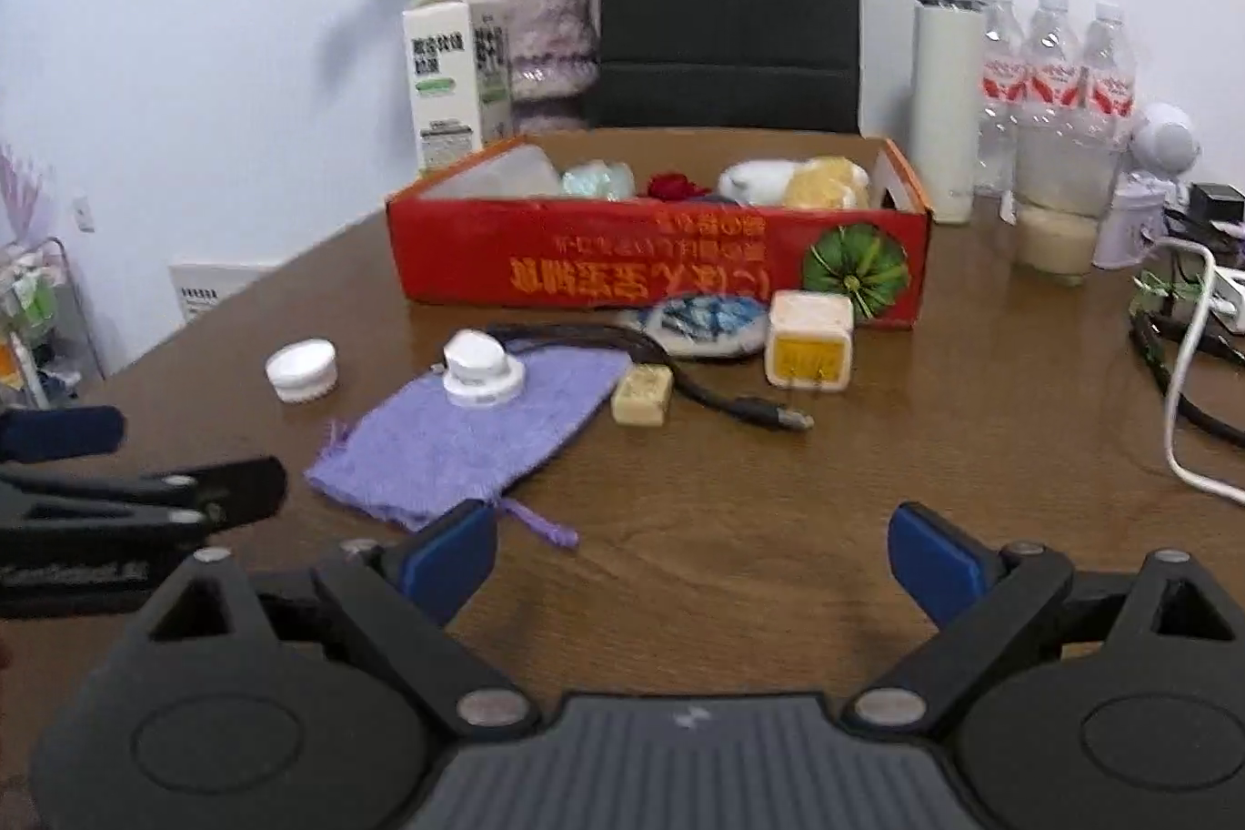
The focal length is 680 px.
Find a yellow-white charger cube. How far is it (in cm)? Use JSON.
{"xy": [807, 340], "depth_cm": 30.5}
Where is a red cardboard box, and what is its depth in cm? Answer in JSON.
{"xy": [656, 262], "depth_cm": 37.1}
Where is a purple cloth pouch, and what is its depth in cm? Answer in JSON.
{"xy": [472, 430], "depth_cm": 28.1}
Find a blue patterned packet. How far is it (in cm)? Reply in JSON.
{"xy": [703, 321], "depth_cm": 35.3}
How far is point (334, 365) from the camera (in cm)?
32.4
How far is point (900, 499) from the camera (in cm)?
24.6
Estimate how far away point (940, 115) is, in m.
0.518
